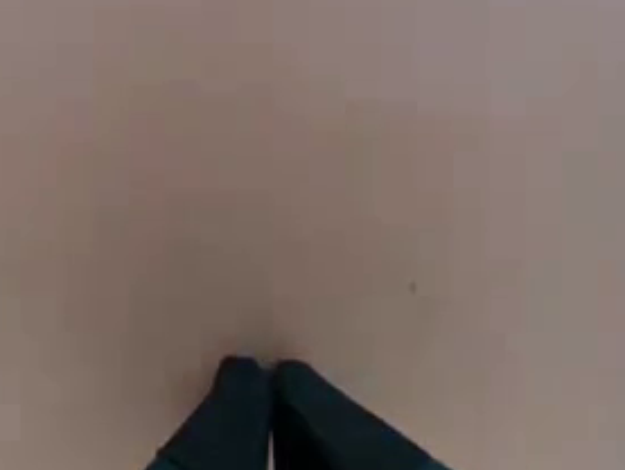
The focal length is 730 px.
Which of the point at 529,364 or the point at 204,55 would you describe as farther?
the point at 529,364

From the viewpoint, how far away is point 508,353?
4.39 inches

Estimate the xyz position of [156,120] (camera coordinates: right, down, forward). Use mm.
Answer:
(-20, -15, 92)

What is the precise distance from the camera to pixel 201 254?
9.8 cm

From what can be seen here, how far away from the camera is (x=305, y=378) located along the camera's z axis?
9.9 cm

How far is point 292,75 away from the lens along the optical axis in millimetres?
94

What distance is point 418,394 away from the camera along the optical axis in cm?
11.0

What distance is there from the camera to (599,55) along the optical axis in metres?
0.102

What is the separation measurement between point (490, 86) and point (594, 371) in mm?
46

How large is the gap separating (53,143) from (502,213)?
0.200 ft

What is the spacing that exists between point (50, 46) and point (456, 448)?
82 mm

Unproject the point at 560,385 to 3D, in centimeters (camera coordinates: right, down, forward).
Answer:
(3.7, 2.3, 11.5)

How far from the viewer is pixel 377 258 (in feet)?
0.339

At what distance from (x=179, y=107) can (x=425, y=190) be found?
35mm

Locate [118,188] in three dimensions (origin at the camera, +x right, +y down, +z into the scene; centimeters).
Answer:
(-2.6, -0.6, 9.4)

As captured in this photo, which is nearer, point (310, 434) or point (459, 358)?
point (310, 434)

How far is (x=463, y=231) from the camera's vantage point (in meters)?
0.105

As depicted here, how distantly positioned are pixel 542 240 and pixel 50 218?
0.222 feet

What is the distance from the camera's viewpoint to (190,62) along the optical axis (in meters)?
0.091
